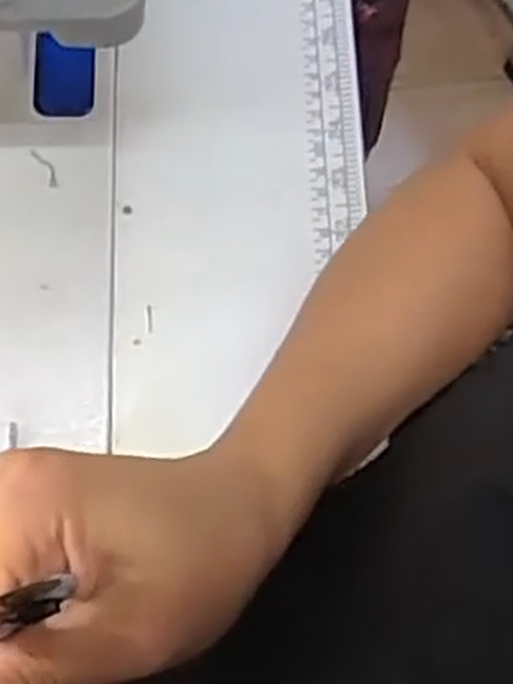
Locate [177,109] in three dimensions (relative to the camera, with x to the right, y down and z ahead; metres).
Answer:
(-0.038, -0.112, 0.473)

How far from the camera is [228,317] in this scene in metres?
0.44

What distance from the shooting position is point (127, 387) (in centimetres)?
43.2

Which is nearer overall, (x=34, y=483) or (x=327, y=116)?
(x=34, y=483)

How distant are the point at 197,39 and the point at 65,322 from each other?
160 mm

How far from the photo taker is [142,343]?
0.44 m

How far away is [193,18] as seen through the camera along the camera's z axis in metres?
0.49

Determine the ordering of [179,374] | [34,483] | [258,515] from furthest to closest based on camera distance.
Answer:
[179,374]
[258,515]
[34,483]

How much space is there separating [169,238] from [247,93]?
0.279ft

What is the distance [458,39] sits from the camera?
4.272 feet

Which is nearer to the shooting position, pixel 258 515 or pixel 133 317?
pixel 258 515

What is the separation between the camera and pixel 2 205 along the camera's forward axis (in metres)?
0.45

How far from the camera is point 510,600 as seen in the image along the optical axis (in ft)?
0.74

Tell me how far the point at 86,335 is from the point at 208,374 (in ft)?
0.18

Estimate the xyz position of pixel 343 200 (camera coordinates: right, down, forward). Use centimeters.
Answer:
(4.0, -6.5, 45.2)

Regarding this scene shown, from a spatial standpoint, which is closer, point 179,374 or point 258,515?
point 258,515

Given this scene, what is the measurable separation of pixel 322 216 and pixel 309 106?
58 mm

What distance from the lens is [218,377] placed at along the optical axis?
17.08 inches

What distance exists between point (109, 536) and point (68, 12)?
21.7 cm

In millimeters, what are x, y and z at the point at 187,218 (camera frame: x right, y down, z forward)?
(-32, -57, 454)

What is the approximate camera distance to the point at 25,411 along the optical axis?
42.4 cm

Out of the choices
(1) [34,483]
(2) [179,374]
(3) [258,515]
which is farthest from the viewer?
(2) [179,374]

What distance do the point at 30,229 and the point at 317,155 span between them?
0.447 ft
